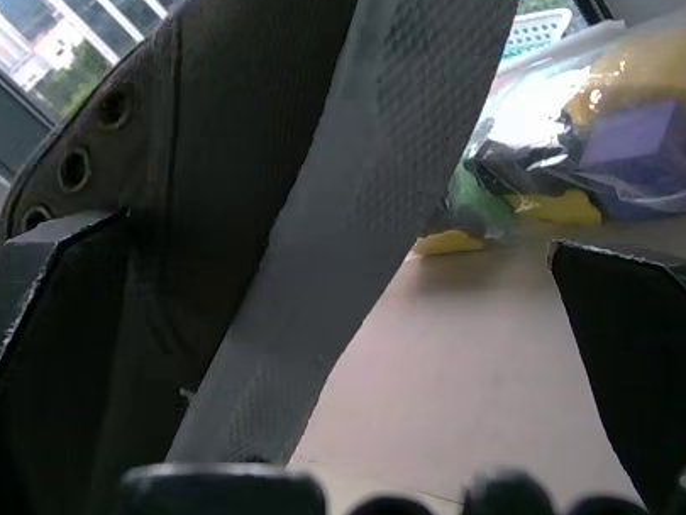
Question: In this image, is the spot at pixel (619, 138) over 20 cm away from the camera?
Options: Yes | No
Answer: Yes

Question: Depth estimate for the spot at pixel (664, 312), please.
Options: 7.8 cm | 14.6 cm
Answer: 7.8 cm

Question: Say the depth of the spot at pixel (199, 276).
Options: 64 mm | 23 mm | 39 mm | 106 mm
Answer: 106 mm

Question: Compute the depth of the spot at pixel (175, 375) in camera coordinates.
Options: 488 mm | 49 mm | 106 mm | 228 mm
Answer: 106 mm

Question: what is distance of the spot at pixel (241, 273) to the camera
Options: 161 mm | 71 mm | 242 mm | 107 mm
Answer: 107 mm

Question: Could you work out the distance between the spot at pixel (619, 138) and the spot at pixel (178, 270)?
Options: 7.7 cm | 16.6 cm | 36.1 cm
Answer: 36.1 cm

